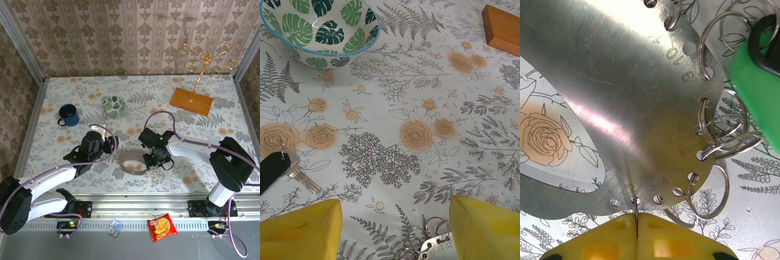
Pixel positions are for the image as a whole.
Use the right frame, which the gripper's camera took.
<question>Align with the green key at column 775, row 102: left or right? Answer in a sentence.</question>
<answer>The green key at column 775, row 102 lies to the gripper's right.</answer>
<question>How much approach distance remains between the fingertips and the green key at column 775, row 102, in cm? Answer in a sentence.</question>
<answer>The along-axis distance from the fingertips to the green key at column 775, row 102 works out to 0.8 centimetres.</answer>
